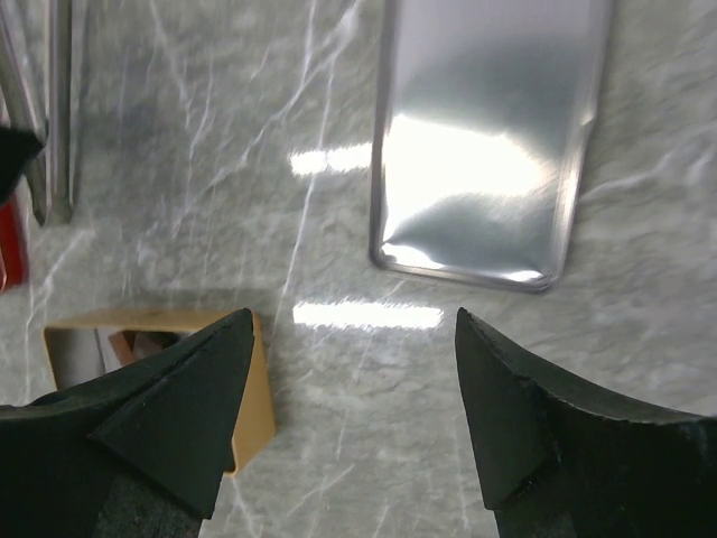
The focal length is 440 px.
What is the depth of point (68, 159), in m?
0.390
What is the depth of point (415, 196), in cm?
28.3
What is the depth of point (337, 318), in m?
0.322
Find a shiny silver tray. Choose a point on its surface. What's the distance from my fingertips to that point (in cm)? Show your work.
Where the fingertips would meet: at (351, 321), depth ≈ 14.9 cm
Shiny silver tray: at (489, 83), depth ≈ 25.5 cm
Ahead = object depth − fingertip depth = 25.5 − 14.9 = 10.6 cm
Right of the fingertips ≈ 7.6 cm
Down from the fingertips ≈ -12.5 cm
Distance = √(ahead² + right² + down²) = √(10.6² + 7.6² + (-12.5)²) = 18.1 cm
